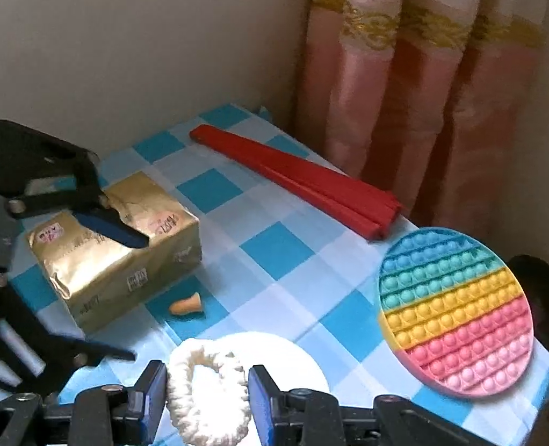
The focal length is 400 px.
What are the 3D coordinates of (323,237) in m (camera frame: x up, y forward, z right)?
(-0.014, 0.410, 0.050)

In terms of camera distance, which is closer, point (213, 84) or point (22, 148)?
point (22, 148)

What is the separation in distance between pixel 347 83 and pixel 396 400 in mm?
455

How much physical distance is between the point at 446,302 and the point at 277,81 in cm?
42.8

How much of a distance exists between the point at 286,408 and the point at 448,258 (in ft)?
1.15

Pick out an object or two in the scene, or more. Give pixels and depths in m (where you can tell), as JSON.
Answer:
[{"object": "white jar lid", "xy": [291, 358], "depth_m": 0.241}, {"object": "cream hair tie", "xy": [208, 409]}, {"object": "gold packet", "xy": [124, 261], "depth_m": 0.288}]

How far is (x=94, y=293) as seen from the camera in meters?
0.28

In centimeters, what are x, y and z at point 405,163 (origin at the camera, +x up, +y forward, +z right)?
(9.9, 61.3, 21.0)

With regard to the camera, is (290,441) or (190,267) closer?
(290,441)

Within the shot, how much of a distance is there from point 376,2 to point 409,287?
31.1cm

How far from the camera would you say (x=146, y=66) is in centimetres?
43.4

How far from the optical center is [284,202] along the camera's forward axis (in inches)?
17.27

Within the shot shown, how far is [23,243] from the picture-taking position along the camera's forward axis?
35.8cm

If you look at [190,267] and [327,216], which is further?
[327,216]

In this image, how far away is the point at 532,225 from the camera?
0.90 m

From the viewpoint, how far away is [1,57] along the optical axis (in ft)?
0.96

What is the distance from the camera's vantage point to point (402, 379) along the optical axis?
313 mm

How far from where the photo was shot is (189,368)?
0.14m
